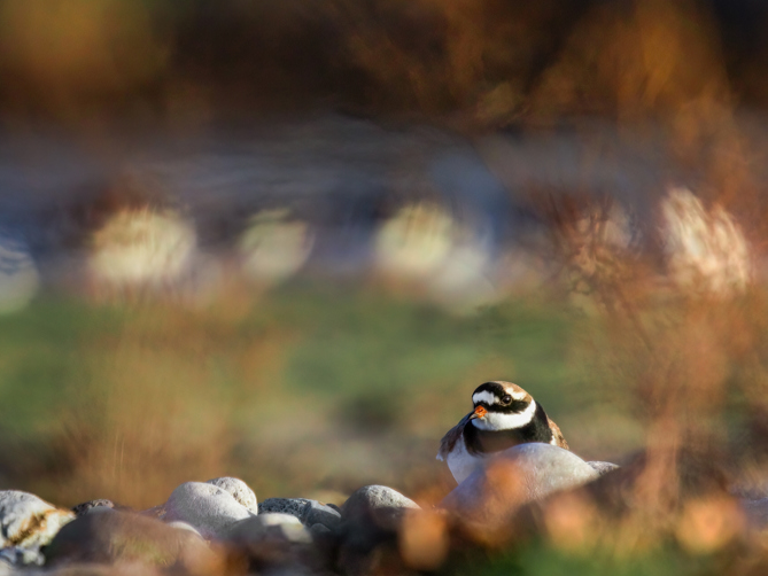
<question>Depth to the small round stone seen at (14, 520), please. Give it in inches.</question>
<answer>Roughly 25.9 inches.</answer>
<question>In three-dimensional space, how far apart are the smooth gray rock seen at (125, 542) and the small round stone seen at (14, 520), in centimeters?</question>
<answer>I get 8.6 centimeters.</answer>
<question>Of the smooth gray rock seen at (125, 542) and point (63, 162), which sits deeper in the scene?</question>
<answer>Point (63, 162).</answer>
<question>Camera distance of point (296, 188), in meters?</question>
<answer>Somewhere near 0.875 meters.</answer>
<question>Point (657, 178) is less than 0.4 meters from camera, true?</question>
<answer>nope</answer>
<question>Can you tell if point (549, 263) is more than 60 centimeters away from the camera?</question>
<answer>yep</answer>
